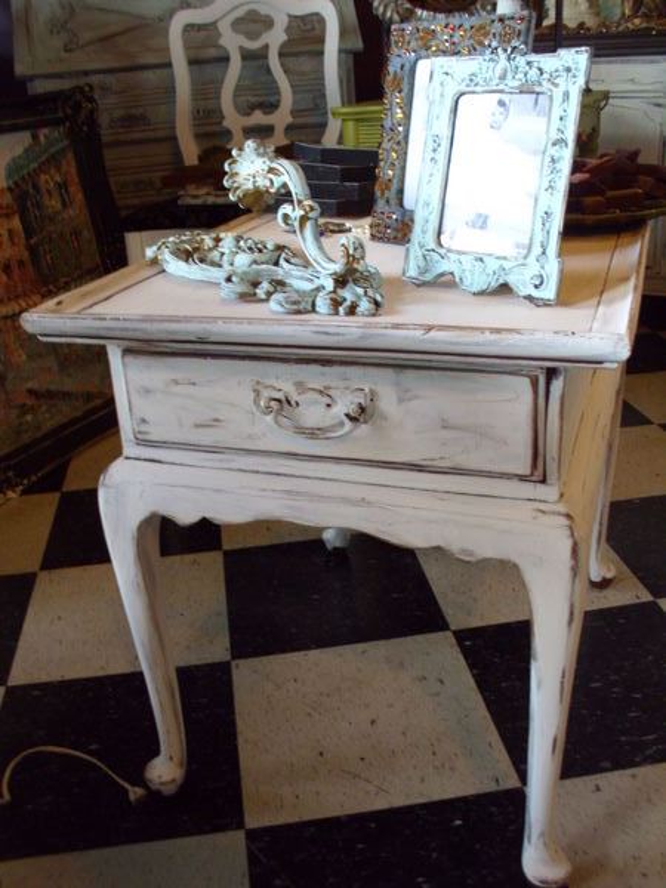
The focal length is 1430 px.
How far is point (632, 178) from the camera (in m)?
1.54
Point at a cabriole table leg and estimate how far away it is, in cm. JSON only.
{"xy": [549, 688], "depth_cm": 130.9}
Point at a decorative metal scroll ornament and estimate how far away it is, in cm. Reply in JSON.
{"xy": [268, 255], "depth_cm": 137.2}
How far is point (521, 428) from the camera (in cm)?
123.3
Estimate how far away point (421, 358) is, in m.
1.23
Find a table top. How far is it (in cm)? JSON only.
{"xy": [401, 314], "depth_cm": 126.0}
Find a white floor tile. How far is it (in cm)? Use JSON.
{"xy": [361, 730], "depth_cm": 166.7}
